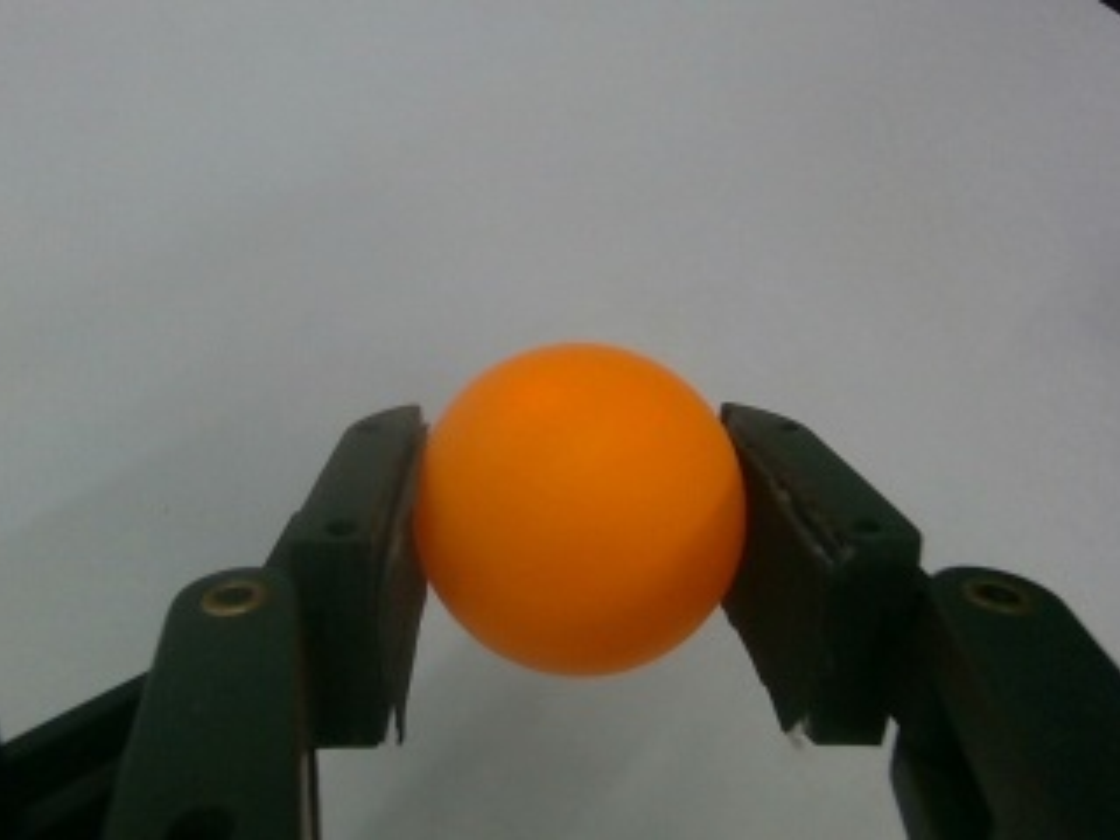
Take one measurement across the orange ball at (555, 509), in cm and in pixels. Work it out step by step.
Physical span: about 3.6 cm
Opposite edges: (414, 509), (743, 509)
Span in pixels = 743 - 414 = 329 px
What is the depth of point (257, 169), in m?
0.212
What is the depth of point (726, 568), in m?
0.081
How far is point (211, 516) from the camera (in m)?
0.161
